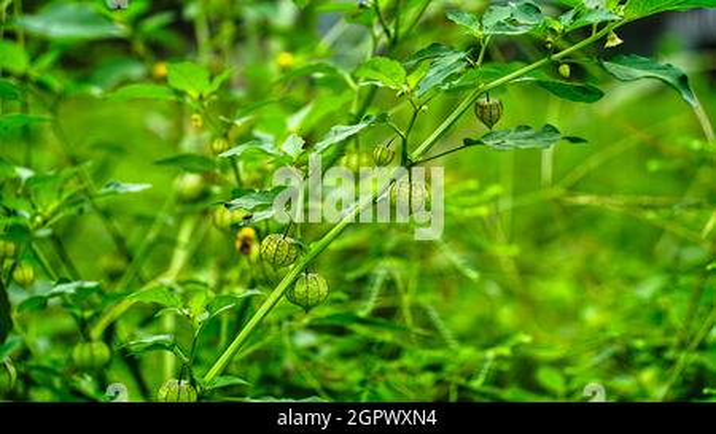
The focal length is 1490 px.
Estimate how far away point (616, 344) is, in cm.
101.4
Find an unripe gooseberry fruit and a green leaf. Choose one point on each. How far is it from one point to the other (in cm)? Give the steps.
Unripe gooseberry fruit: pixel (307, 291), depth ≈ 71.1 cm
Green leaf: pixel (522, 139), depth ≈ 71.2 cm
Offset across the image ≈ 12.6 cm
Depth offset = 71.2 - 71.1 = 0.1 cm
Straight-line distance = √(offset across the image² + depth offset²) = √(12.6² + 0.1²) = 12.6 cm
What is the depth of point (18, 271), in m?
0.85
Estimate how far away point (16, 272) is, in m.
0.85
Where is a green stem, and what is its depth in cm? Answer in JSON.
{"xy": [366, 204], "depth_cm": 71.9}
